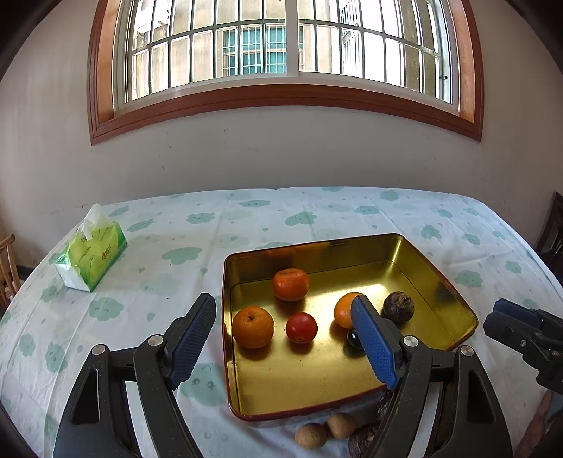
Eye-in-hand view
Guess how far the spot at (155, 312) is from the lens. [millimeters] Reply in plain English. I'd estimate 223 millimeters.
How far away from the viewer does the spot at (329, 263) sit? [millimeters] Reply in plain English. 279 millimeters from the camera.
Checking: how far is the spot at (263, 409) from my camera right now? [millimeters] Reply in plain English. That's 139 millimeters.
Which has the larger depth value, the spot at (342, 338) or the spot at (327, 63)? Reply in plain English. The spot at (327, 63) sits farther back.
